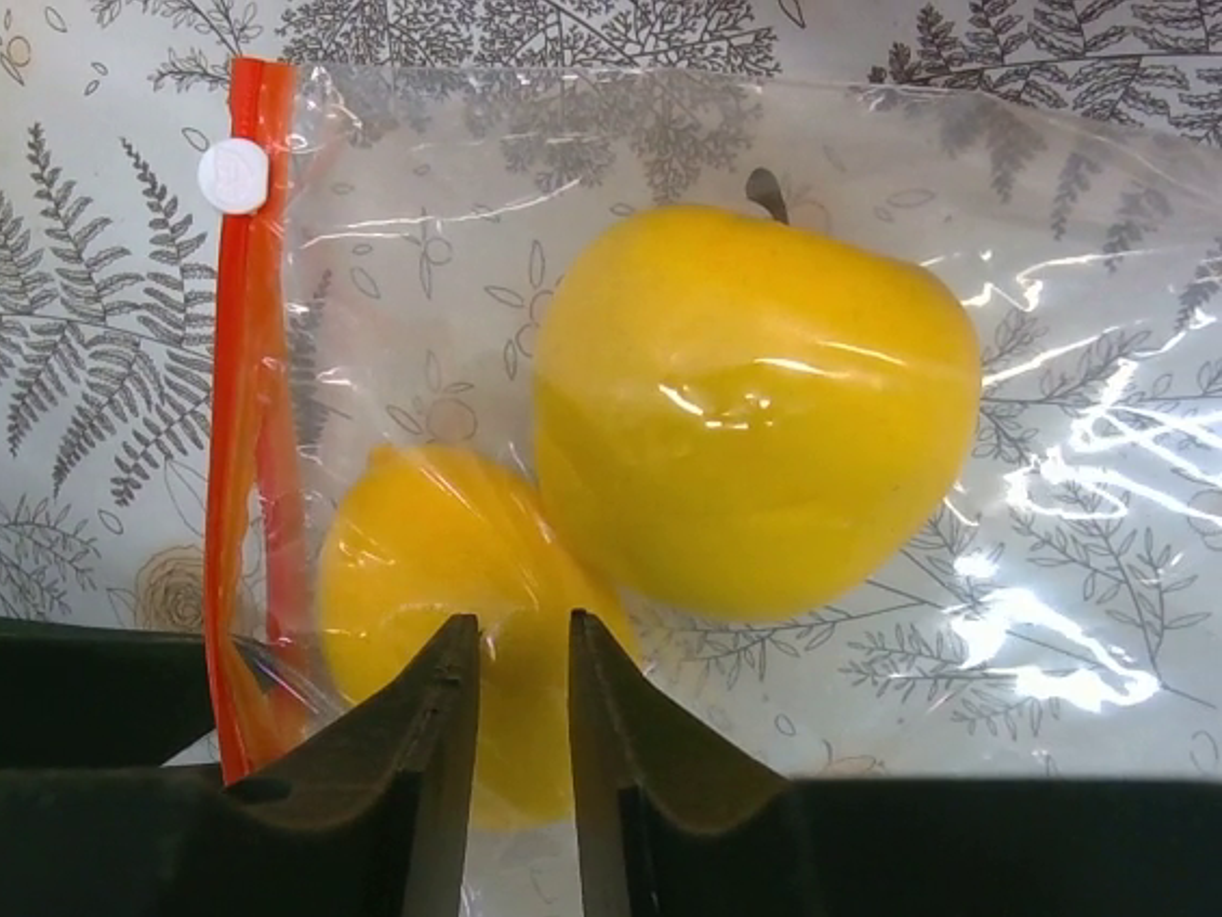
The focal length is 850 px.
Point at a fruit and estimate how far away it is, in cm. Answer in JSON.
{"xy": [758, 386], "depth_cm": 13.7}
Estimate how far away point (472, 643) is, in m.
0.13
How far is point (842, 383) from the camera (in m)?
0.14
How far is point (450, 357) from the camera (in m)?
0.21
